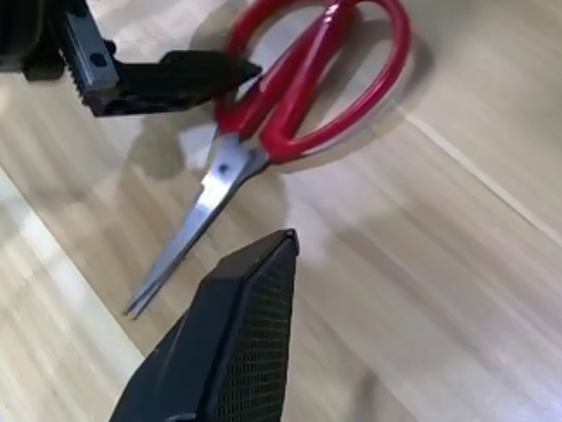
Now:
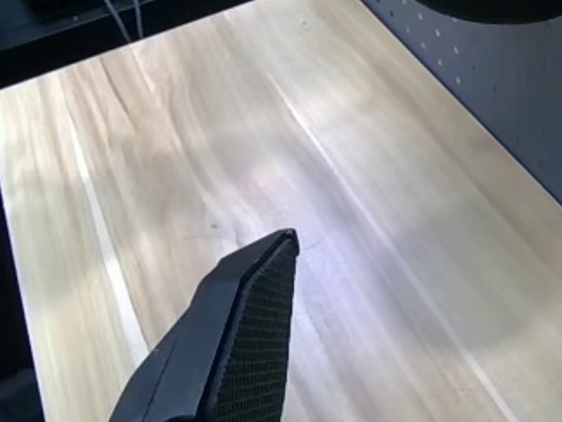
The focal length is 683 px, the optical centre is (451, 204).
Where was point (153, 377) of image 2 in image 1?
on the gripper
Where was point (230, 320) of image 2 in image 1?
on the gripper
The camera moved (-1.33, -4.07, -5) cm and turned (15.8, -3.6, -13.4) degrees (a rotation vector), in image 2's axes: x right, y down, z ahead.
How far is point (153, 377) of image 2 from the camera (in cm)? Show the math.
In image 1: it moves with the camera, so can't triangulate
Estimated depth ~ 8.6 cm
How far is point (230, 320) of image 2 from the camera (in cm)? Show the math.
In image 1: it moves with the camera, so can't triangulate
Estimated depth ~ 9.6 cm
